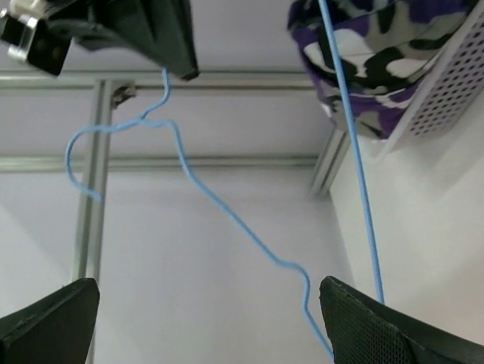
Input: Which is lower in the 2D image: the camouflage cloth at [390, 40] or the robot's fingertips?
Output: The robot's fingertips.
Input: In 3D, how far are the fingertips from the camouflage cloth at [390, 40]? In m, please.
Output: 0.315 metres.
